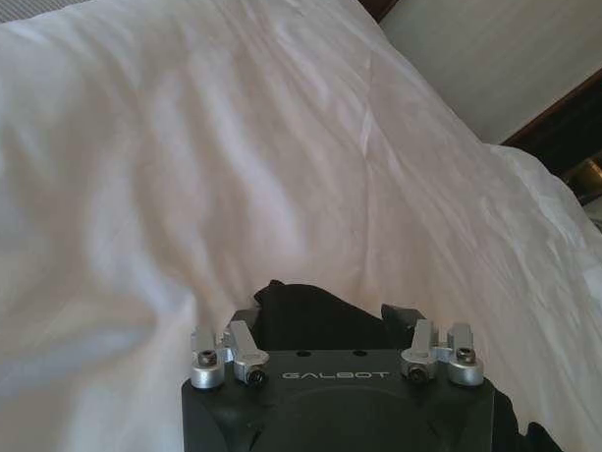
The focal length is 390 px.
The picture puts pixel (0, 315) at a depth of 5.5 inches.
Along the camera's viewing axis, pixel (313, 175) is 13.6 inches out.
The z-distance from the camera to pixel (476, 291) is 17.9 inches.
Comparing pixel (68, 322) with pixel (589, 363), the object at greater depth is pixel (589, 363).
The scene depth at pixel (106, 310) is 6.5 inches.
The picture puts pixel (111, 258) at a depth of 7.2 inches.
